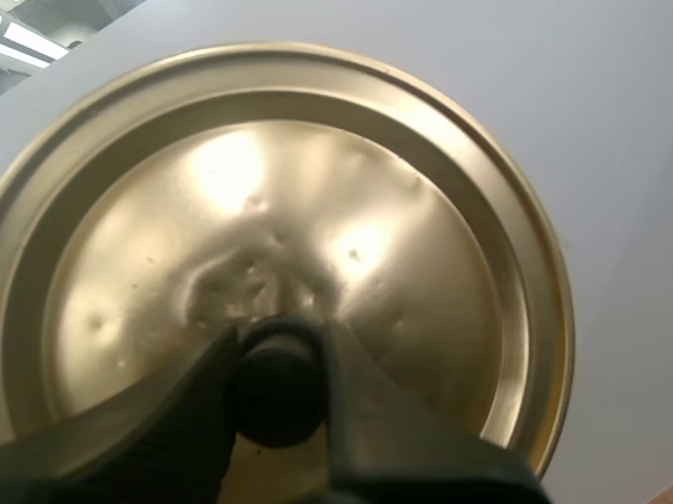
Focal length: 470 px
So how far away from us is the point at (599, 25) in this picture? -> ~43.8 cm
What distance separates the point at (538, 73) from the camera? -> ~43.7 cm
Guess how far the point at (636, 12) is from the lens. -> ~44.2 cm
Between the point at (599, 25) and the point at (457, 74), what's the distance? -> ~15.4 cm
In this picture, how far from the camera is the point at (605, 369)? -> ~54.1 cm
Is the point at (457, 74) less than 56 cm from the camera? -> Yes
